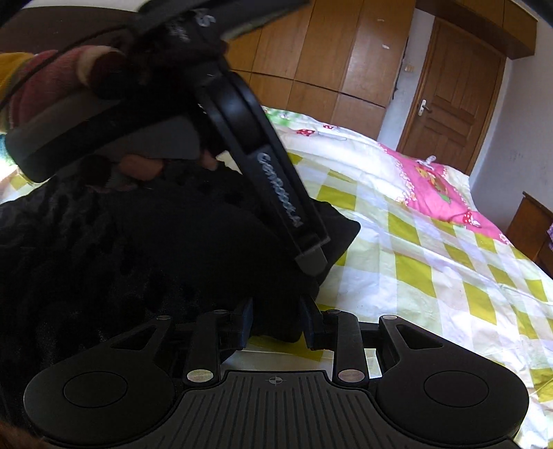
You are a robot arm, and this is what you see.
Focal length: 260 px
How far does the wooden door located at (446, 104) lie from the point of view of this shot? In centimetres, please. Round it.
Around 192cm
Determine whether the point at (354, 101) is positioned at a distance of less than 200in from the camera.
Yep
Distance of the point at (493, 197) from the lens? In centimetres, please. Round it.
Around 173cm
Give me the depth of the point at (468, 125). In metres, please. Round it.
Around 1.93m
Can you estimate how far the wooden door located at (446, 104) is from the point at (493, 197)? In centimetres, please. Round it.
Around 104cm
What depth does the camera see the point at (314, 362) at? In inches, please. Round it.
Around 6in
